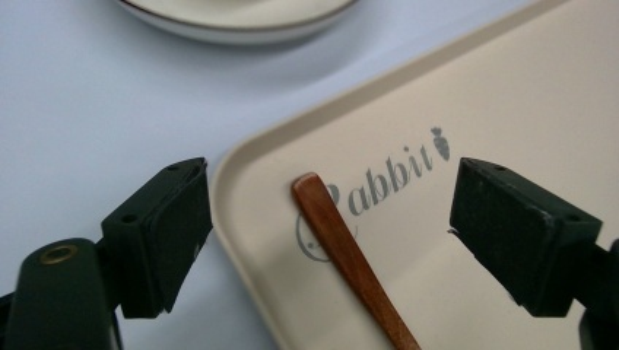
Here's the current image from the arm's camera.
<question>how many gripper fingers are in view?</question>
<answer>Two gripper fingers</answer>
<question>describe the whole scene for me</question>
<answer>A cream tray with rounded corners sits on a pale surface, with grey lettering and a small carrot drawing printed on it. A brown wooden utensil handle lies across part of the lettering, and the rim of a light dish shows at the top. Dark gripper fingers come in from the left and right sides.</answer>
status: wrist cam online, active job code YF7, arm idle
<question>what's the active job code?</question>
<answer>The active job code is YF7.</answer>
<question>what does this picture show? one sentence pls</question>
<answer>A close-up wrist-camera view of a brown wooden utensil on a printed cream tray, with a light dish nearby and dark gripper fingers at the sides.</answer>
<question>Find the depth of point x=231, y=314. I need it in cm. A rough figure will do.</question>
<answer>13</answer>
